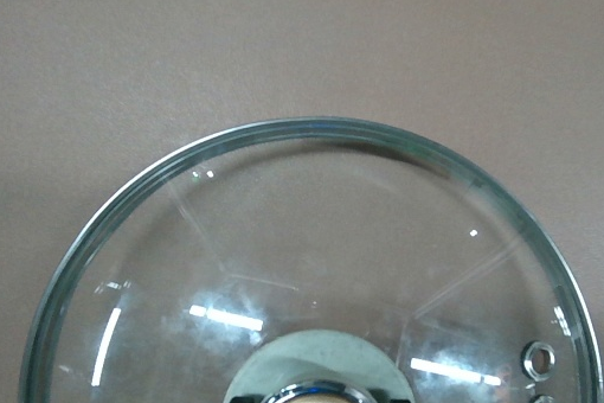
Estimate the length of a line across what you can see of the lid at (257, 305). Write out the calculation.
Real span ≈ 23.0 cm
Endpoints: (41, 300), (586, 313)
Apparent span = √((586 − 41)² + (313 − 300)²) = 545 px
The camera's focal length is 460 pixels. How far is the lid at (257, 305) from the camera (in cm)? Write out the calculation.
Depth = focal length × real span ÷ apparent span = 460 × 23.0 ÷ 545 = 19.4 cm
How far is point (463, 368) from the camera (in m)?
0.213
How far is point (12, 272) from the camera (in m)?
0.222
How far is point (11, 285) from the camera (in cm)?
22.3
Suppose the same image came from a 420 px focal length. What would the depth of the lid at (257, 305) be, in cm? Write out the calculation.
Depth = focal length × real span ÷ apparent span = 420 × 23.0 ÷ 545 = 17.7 cm
